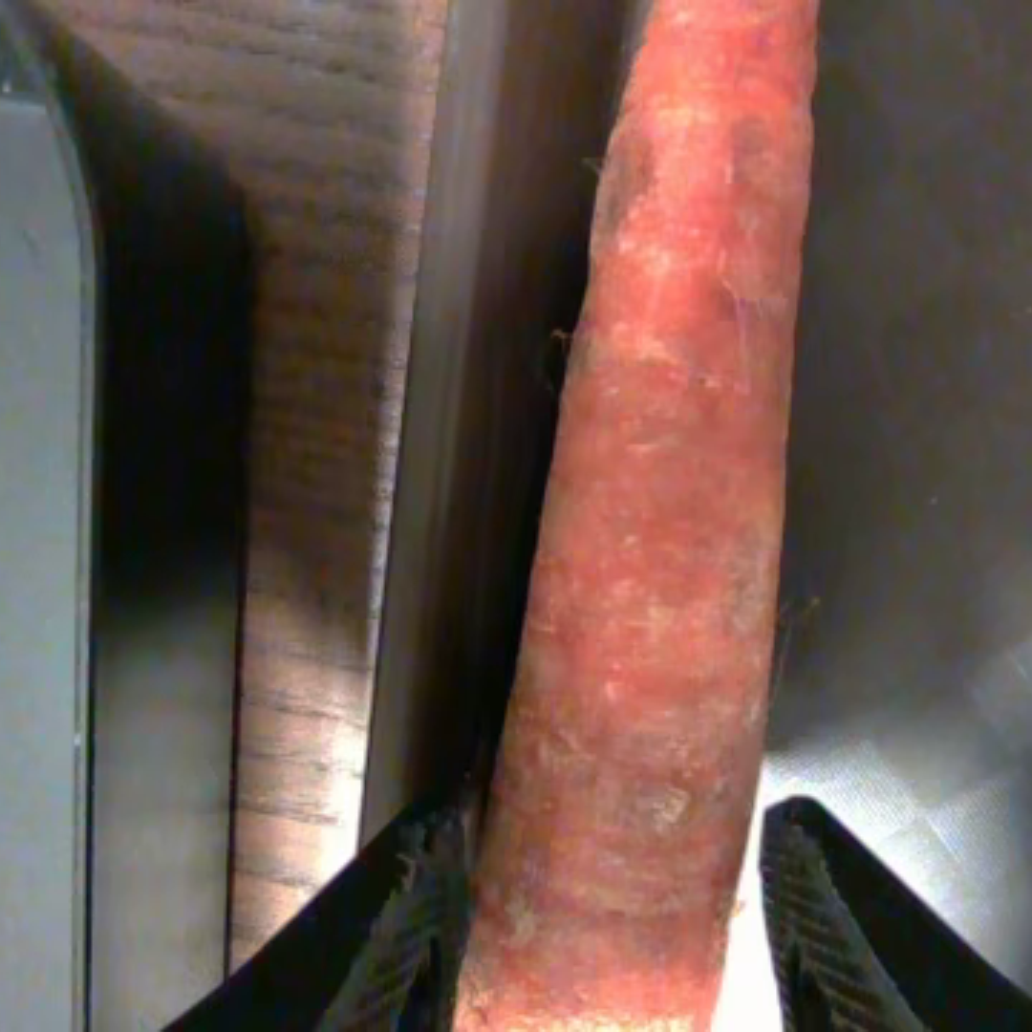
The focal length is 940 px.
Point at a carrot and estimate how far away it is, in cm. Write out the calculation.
Position in the image: (632, 741)
Opposite edges: (546, 497), (780, 540)
Apparent size = sqrt((780 - 546)^2 + (540 - 497)^2) = 238 px
Physical size ≈ 2.2 cm
Depth = focal length * physical size / apparent size = 940 * 2.2 / 238 = 8.7 cm
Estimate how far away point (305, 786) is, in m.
0.114
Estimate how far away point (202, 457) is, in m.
0.088
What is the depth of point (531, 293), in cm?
9.6
